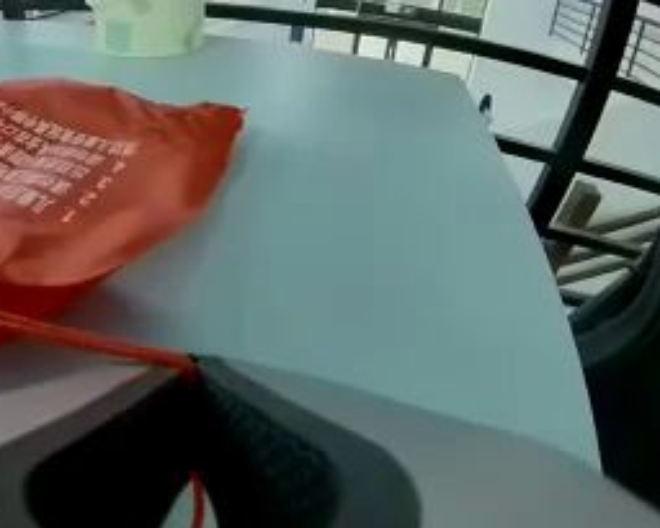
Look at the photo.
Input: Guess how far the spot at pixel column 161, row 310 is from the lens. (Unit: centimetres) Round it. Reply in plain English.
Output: It's 17 cm away.
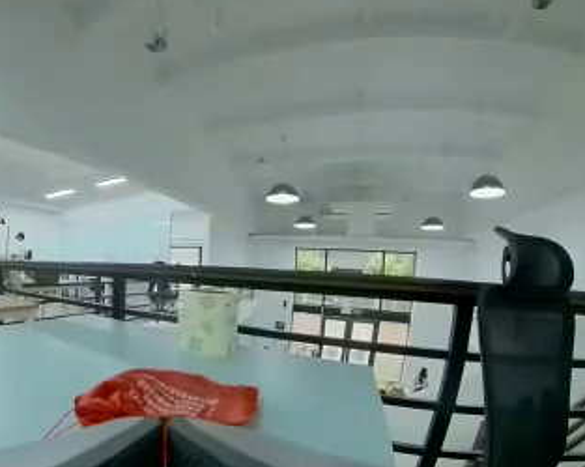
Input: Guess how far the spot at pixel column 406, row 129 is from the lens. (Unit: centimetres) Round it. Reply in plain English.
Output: It's 492 cm away.
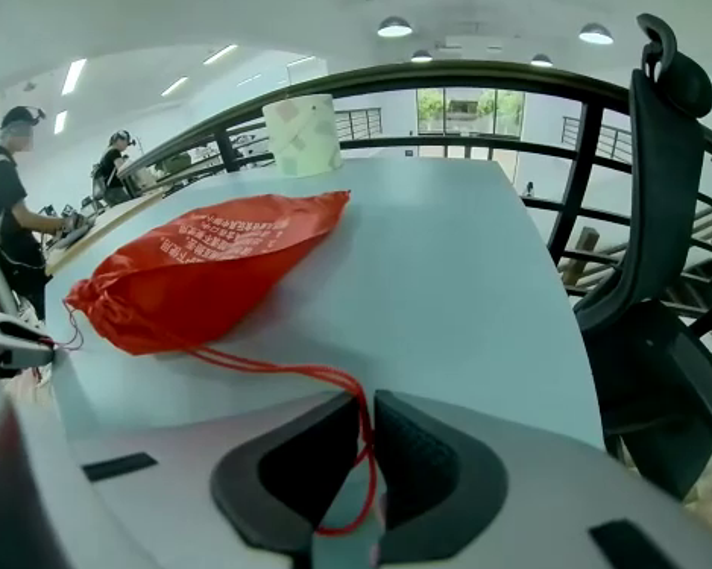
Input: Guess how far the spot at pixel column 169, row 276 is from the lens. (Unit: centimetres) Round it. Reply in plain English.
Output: It's 12 cm away.
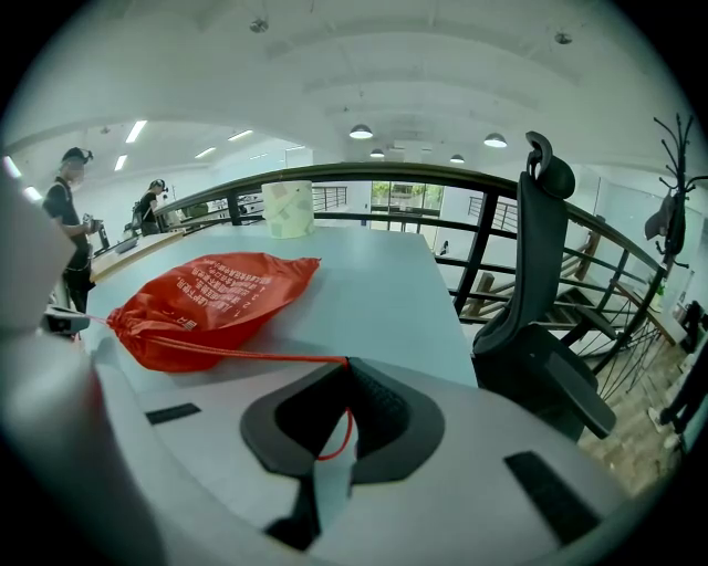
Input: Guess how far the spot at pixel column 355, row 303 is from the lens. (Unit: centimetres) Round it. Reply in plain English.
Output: It's 24 cm away.
